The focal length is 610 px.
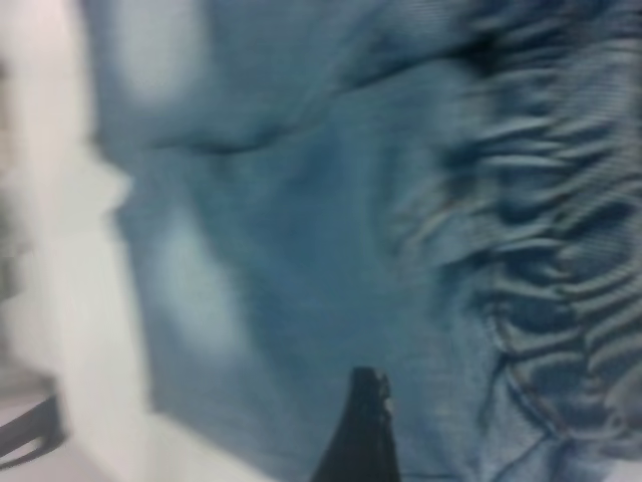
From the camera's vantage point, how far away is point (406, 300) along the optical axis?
0.252 m

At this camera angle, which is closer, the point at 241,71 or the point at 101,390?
the point at 241,71

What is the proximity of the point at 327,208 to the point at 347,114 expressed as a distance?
1.76 inches

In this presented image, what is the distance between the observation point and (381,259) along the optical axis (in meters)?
0.258

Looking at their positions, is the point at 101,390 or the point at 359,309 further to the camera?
the point at 101,390

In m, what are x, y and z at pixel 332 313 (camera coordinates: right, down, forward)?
(0.008, 0.032, 0.290)

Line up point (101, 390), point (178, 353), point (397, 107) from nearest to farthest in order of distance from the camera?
point (397, 107)
point (178, 353)
point (101, 390)

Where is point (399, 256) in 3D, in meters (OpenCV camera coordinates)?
(0.035, 0.004, 0.250)

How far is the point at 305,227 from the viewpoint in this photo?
289 millimetres

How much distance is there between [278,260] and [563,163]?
0.517 feet

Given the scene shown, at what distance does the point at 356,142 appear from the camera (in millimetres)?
250

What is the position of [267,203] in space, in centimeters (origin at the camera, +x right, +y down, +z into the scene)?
(-2.4, -2.2, 30.4)

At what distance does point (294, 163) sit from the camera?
0.923 ft

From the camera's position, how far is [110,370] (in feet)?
2.073

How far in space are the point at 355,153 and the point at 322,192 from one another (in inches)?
1.15

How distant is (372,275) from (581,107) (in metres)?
0.109

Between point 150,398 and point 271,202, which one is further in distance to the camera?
point 150,398

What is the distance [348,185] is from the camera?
26.0 centimetres

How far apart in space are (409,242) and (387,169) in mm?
31

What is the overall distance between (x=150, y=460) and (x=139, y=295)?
0.546 feet

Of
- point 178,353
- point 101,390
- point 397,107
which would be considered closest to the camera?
point 397,107

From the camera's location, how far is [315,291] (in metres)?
0.297

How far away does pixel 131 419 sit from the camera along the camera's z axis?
1.972 ft
